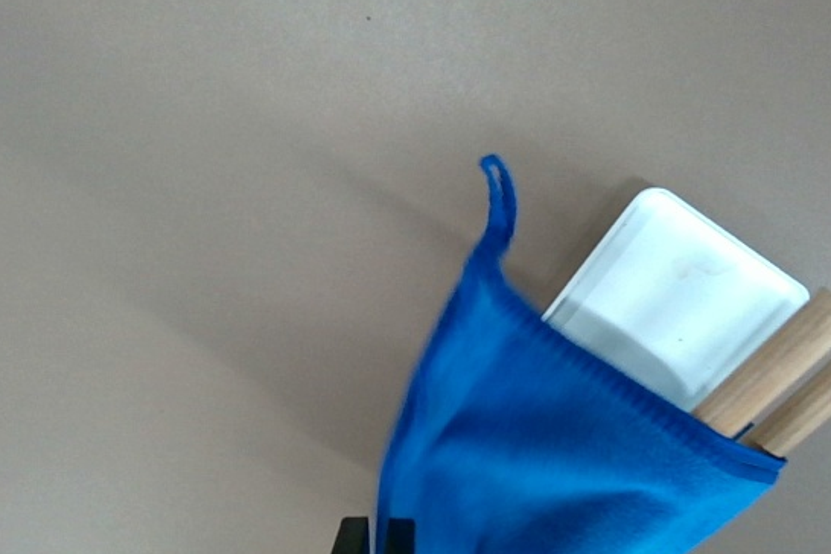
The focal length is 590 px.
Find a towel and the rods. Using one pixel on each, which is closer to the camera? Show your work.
Towel: at (560, 469), depth ≈ 21.8 cm
Rods: at (796, 370), depth ≈ 18.5 cm
Compare the depths: 18.5 < 21.8
Closer: rods
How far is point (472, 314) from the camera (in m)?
0.22
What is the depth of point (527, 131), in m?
0.30
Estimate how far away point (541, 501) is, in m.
0.22
